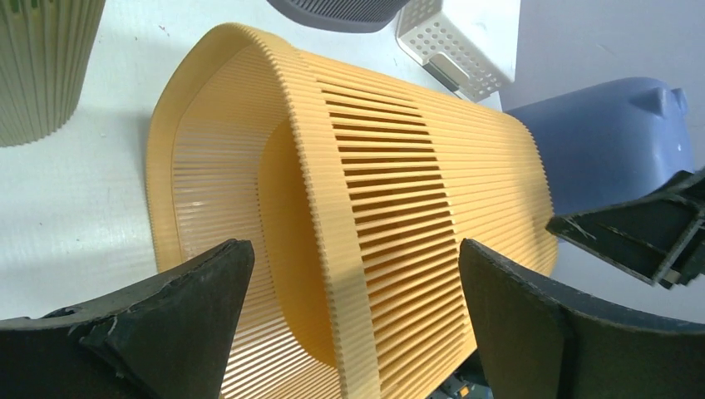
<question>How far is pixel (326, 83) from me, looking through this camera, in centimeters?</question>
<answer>The depth is 16.4 cm.</answer>
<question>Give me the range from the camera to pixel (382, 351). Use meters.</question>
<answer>Roughly 0.152 m from the viewpoint.</answer>
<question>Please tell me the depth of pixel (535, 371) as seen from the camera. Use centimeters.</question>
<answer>Close to 8.7 cm.</answer>
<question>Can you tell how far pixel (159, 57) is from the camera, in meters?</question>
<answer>Looks like 0.335 m.</answer>
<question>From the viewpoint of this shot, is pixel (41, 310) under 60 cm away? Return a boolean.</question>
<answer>true</answer>
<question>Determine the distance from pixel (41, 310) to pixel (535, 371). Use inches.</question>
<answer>That's roughly 13.0 in.</answer>
